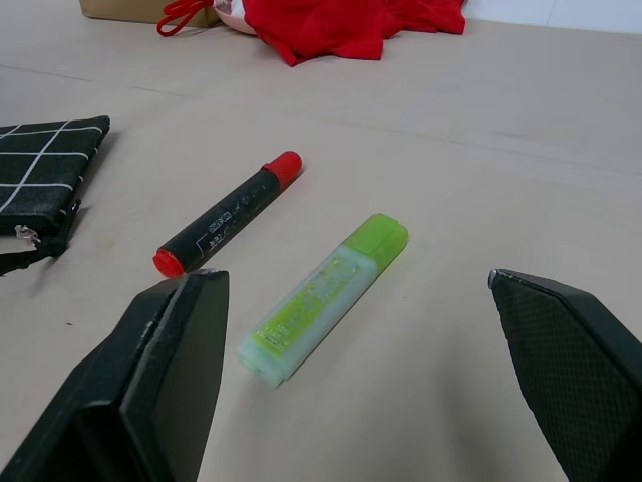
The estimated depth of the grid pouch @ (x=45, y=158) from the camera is 23.5 cm.
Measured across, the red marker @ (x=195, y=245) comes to 1.7 cm.
